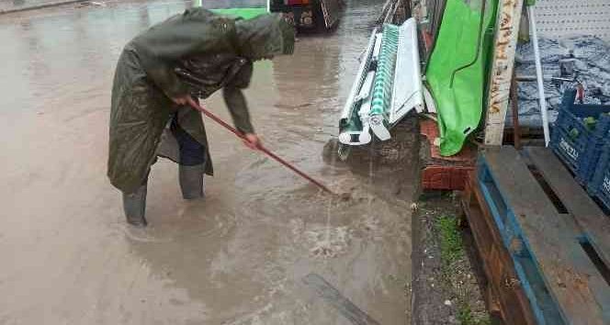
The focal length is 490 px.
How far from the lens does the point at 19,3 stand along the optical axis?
16.2m

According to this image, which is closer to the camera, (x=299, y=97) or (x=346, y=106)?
(x=346, y=106)

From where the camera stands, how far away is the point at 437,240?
292 centimetres

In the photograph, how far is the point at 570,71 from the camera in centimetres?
375

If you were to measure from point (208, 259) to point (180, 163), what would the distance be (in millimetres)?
772

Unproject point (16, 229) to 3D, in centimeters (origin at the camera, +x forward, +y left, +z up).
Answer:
(364, 214, -50)

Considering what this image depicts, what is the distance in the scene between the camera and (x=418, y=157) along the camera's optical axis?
3945 millimetres

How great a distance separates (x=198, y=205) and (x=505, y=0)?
2591 mm

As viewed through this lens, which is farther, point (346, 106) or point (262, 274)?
point (346, 106)

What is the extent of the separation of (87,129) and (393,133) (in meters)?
3.43

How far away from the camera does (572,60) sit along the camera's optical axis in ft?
12.7

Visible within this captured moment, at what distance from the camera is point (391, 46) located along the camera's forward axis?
5.92 metres

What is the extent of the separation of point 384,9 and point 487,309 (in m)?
10.2

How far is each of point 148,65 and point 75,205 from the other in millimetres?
1726

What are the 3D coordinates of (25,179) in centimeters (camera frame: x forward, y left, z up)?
(442, 253, -15)

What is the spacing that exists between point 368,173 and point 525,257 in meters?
2.29

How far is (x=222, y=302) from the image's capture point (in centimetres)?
291

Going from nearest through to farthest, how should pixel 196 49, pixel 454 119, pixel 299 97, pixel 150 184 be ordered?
pixel 196 49 < pixel 454 119 < pixel 150 184 < pixel 299 97

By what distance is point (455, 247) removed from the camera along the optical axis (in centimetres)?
286

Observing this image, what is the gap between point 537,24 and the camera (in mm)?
4465

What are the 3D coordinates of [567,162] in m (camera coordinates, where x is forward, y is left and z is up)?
(2.47, -1.33, 0.00)

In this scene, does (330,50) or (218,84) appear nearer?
(218,84)

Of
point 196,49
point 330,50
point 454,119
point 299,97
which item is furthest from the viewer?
point 330,50
